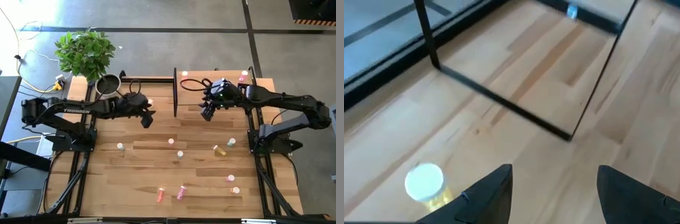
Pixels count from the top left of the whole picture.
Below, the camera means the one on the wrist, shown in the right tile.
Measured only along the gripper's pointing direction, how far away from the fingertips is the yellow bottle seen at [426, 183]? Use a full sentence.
Looking down the gripper's axis, the fingertips are behind the yellow bottle seen at [426, 183] by 5.0 cm.
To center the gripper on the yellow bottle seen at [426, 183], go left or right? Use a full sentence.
The yellow bottle seen at [426, 183] is positioned to the gripper's left.
